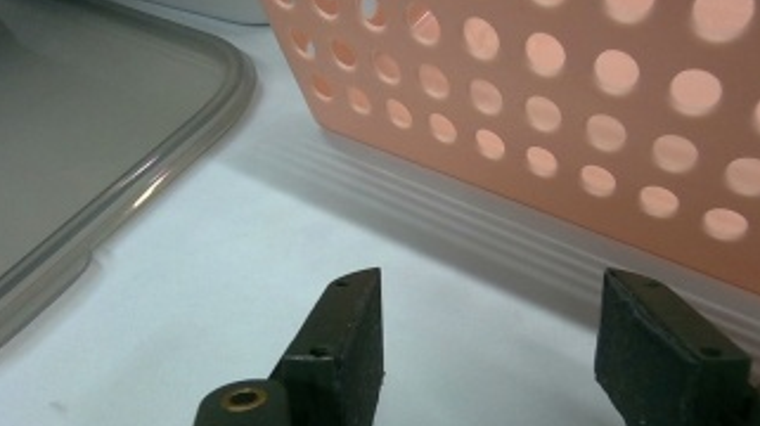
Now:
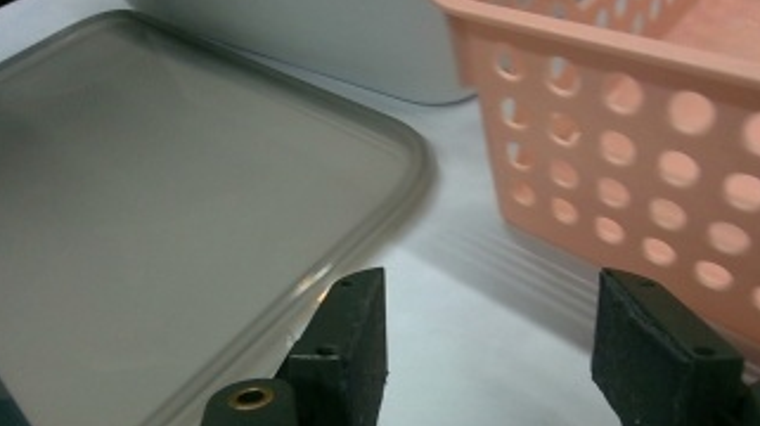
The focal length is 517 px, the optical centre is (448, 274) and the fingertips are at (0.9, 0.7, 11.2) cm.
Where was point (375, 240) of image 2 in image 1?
[188, 155]
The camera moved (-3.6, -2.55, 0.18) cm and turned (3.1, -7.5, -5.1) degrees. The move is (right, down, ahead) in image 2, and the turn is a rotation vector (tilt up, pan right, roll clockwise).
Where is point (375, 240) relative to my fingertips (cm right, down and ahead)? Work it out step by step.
Match in image 1: (188, 155)
Lens distortion: small
Corrected for the turn = (188, 155) rotated by (-3.1, 7.5, 5.1) degrees = (280, 171)
Parallax in x = 280 - 375 = -95 px
Pixels from centre = 280 - 448 = -168 px
Depth = (focal length * move right - pixels from centre * move ahead) / parallax = (517 * (-3.6) - (-168) * 0.18) / (-95) = (-1861.2 - (-30.24)) / (-95) = -1830.96 / (-95) = 19.3 cm
Right of the camera = (x - centre x) * depth / focal length = (375 - 448) * 19.3 / 517 = -2.7 cm
Down from the camera = (y - centre y) * depth / focal length = (240 - 274) * 19.3 / 517 = -1.3 cm
Offset = (right, down, depth) - fingertips = (-2.7, -1.3, 19.3) - (0.9, 0.7, 11.2) = (-3.6, -2.0, 8.1) cm
Between the fingers? no
